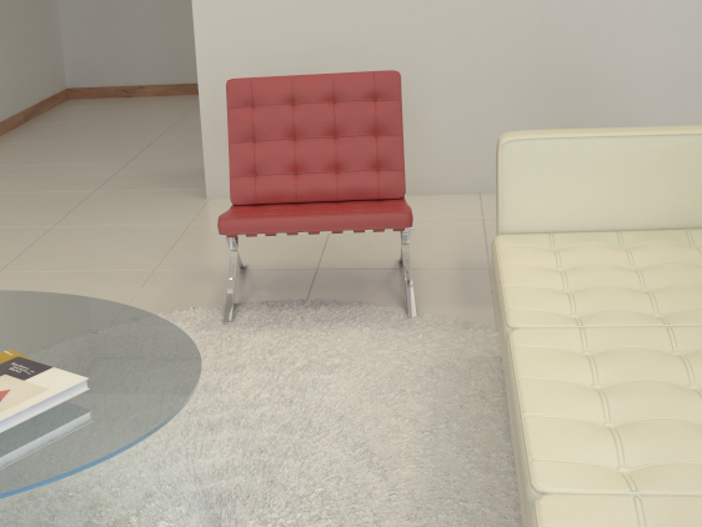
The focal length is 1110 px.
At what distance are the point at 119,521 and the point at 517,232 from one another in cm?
151

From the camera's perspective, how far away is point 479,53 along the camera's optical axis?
17.8ft

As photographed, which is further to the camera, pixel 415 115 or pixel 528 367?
pixel 415 115

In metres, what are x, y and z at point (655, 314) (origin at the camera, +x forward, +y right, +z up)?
(2.84, 0.75, -0.12)

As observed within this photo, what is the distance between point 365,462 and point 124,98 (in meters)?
6.68

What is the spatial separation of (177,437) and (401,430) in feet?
2.09

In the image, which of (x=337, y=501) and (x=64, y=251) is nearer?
(x=337, y=501)

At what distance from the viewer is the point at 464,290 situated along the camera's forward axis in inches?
170

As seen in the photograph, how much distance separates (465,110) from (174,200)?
1578mm

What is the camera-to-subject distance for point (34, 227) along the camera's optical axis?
5377 millimetres

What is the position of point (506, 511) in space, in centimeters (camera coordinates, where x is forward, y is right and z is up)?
(277, 37, -60)

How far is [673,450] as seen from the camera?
2.14 meters

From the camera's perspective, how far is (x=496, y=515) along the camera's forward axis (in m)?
2.76

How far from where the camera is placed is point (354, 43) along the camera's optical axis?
17.9 feet

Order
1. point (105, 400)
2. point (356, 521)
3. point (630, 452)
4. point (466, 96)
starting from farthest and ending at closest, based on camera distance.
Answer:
1. point (466, 96)
2. point (356, 521)
3. point (105, 400)
4. point (630, 452)

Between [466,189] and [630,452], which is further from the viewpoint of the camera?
[466,189]

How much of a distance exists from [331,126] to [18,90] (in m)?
4.53

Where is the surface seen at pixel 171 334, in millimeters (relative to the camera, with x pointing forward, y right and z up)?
(2866, -467, -184)

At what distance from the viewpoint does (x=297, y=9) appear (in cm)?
543

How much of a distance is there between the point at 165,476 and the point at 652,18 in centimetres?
350

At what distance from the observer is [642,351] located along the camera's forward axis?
8.48ft

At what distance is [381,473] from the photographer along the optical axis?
9.69ft

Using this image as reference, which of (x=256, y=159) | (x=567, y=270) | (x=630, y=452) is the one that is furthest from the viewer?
(x=256, y=159)
